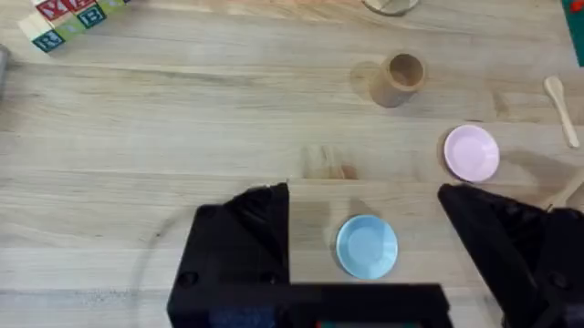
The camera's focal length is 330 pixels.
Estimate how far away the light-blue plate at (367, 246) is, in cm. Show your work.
Real size ≈ 7.9 cm
Edge pixels: (336, 246), (397, 246)
Apparent size = 397 − 336 = 61 px
Depth = focal length × real size ÷ apparent size = 330 × 7.9 ÷ 61 = 42.7 cm
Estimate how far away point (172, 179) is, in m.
0.417
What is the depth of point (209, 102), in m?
0.439
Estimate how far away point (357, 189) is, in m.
0.439
